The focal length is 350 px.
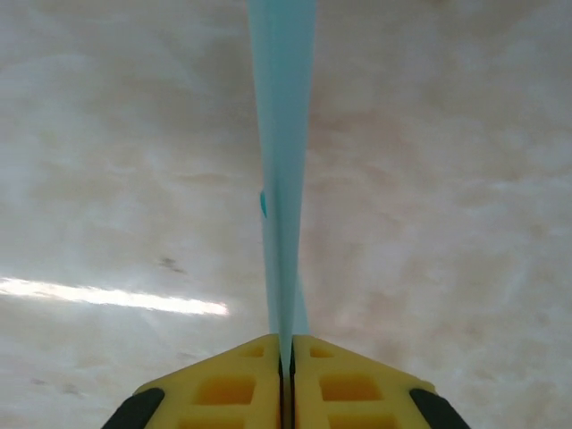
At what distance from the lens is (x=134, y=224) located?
165mm

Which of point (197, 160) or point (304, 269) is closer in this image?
point (197, 160)

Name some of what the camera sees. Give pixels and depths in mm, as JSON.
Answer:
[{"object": "turquoise-blue paper", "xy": [282, 135], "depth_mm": 178}]

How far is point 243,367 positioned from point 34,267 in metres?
0.136

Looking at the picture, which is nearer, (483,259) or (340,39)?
(340,39)

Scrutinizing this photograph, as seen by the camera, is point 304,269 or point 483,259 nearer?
point 304,269

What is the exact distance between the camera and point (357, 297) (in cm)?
21.4

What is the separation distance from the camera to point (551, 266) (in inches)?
10.16

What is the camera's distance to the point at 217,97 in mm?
161

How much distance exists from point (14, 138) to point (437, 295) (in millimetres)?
244

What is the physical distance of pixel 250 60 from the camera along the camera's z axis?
0.528ft

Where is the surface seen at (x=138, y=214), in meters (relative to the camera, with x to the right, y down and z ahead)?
(-0.069, -0.002, 0.164)

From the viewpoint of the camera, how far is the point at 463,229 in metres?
0.224

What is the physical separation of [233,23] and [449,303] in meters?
0.213

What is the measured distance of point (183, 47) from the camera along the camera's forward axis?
5.97 inches

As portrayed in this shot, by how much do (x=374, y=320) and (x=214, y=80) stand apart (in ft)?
0.548

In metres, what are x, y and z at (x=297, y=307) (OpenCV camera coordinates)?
(0.006, 0.051, 0.203)

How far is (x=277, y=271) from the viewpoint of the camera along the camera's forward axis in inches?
7.68
